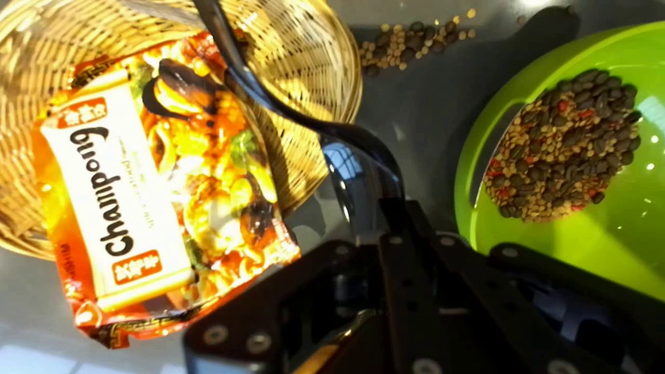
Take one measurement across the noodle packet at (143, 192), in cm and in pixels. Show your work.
Real size ≈ 13.3 cm
Endpoints: (46, 225), (265, 152)
Apparent size = √((265 - 46)² + (225 - 152)²) = 231 px
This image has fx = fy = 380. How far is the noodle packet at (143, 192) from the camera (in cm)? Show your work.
Depth = focal length × real size / apparent size = 380 × 13.3 / 231 = 21.9 cm
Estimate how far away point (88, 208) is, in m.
0.219
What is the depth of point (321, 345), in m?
0.112
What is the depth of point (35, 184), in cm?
24.2
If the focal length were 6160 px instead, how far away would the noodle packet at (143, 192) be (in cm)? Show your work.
Depth = focal length × real size / apparent size = 6160 × 13.3 / 231 = 354.7 cm
